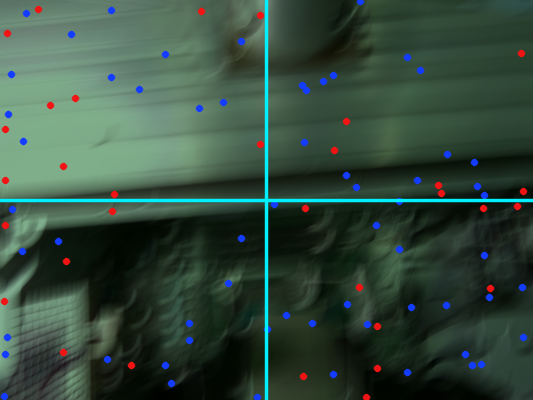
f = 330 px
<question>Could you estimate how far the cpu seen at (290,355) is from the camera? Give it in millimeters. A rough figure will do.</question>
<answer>Approx. 145 mm.</answer>
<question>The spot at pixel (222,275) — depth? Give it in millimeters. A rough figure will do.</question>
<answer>Approx. 326 mm.</answer>
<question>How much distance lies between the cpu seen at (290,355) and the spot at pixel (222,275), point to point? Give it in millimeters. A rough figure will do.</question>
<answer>Approx. 189 mm.</answer>
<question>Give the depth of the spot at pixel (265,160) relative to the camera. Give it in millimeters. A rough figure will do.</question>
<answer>Approx. 367 mm.</answer>
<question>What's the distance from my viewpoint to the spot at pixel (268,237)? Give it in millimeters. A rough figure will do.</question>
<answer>Approx. 329 mm.</answer>
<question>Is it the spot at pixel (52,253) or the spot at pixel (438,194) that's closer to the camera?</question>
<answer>The spot at pixel (52,253).</answer>
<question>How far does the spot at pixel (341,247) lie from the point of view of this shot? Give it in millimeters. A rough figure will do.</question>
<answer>Approx. 328 mm.</answer>
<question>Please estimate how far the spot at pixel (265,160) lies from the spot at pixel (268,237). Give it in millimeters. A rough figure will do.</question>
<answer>Approx. 91 mm.</answer>
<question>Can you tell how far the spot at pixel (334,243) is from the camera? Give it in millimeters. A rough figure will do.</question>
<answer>Approx. 328 mm.</answer>
